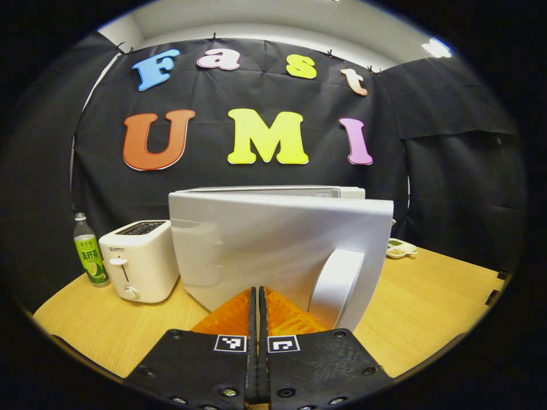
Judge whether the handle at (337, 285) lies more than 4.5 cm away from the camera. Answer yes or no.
Yes.
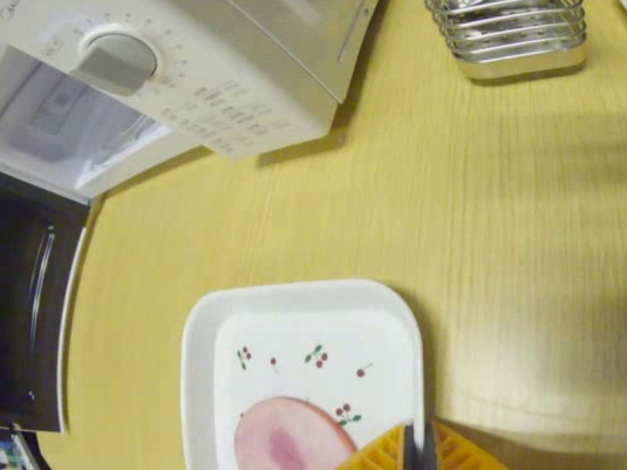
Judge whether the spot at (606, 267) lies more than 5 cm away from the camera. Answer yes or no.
Yes.
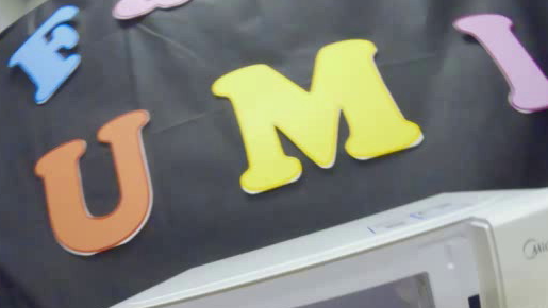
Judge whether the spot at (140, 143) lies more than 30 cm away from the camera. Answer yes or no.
Yes.
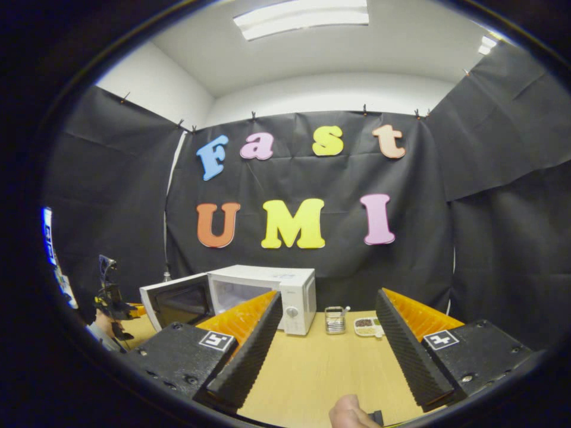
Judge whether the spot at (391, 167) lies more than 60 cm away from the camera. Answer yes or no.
Yes.
